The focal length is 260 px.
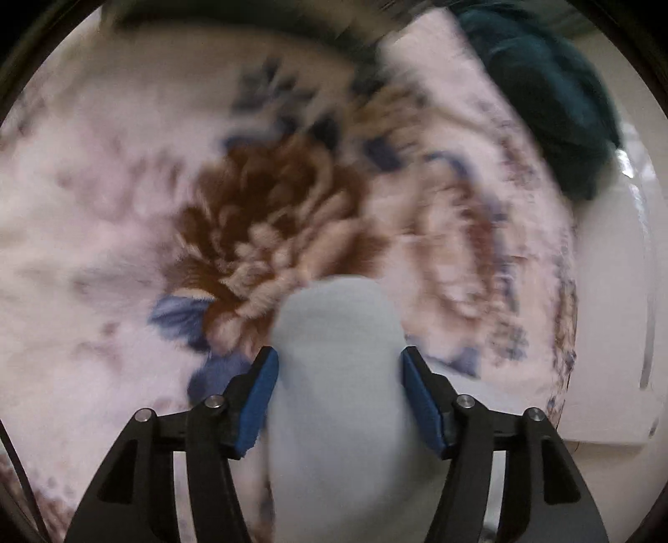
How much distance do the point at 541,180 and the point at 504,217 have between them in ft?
1.031

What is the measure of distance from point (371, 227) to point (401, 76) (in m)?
0.224

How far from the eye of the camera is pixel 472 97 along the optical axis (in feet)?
1.021

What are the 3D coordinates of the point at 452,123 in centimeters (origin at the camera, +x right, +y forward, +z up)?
(15.1, 26.4, 21.0)

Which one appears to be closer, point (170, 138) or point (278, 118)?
point (170, 138)

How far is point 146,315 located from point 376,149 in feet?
0.712

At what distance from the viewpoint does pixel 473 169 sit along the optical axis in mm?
270

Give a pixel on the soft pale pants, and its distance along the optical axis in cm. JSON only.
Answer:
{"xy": [338, 376], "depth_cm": 10.7}

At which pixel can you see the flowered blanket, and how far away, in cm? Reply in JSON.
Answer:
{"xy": [267, 226], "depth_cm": 16.0}

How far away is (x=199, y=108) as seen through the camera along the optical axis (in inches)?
5.26

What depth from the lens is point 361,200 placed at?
0.194 meters

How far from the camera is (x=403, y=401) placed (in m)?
0.099

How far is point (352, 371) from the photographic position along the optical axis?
10.8 centimetres

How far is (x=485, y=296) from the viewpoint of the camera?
0.254 m

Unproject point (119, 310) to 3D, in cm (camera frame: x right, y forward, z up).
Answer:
(-12.3, 10.4, -1.6)

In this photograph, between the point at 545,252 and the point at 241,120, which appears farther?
the point at 545,252

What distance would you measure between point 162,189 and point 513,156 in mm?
519

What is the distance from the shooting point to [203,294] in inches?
5.30
